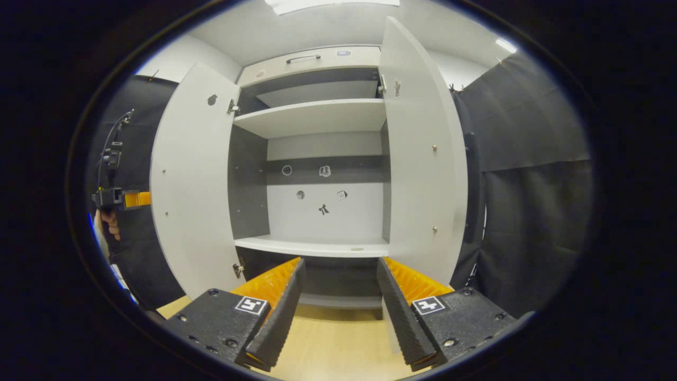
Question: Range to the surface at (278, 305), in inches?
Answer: 2.9 inches

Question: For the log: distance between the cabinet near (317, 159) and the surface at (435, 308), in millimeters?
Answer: 679 millimeters

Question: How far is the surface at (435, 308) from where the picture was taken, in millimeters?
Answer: 57 millimeters

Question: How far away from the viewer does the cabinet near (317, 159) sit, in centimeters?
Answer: 68.0 centimeters

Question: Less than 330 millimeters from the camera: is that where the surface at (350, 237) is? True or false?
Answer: false

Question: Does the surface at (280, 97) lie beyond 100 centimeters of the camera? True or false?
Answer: false

